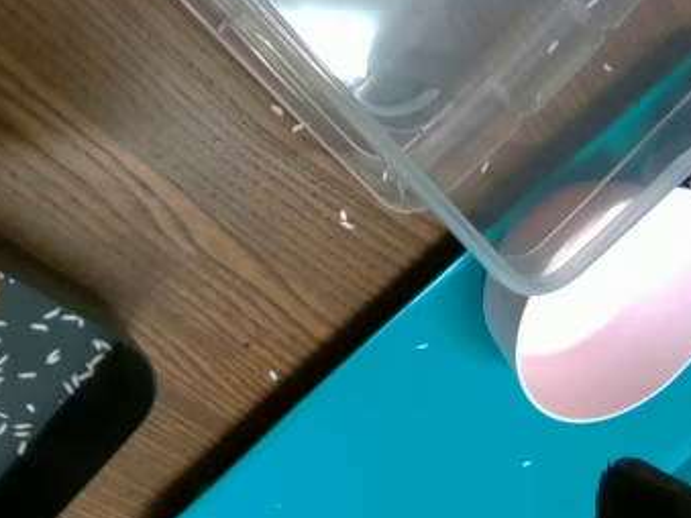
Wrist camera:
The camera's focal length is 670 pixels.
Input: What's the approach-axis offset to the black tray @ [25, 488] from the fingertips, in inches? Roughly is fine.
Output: The black tray @ [25, 488]: 5 in.
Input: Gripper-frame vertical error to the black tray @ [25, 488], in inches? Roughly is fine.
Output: The gripper should go 5 in down.
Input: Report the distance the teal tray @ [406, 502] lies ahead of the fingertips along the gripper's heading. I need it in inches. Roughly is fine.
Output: 8 in forward.
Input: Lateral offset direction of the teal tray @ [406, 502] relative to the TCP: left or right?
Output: For the teal tray @ [406, 502], it's right.
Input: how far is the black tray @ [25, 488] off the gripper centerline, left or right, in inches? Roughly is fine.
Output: Around 4 in to the left.
